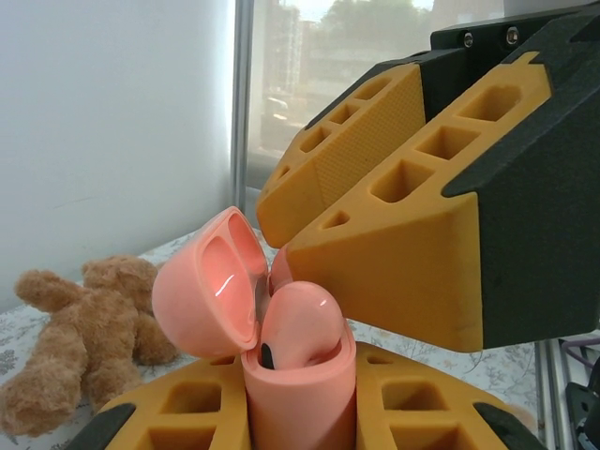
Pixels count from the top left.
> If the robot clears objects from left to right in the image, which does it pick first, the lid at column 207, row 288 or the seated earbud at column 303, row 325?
the lid
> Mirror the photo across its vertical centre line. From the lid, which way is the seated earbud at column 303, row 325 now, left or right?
left
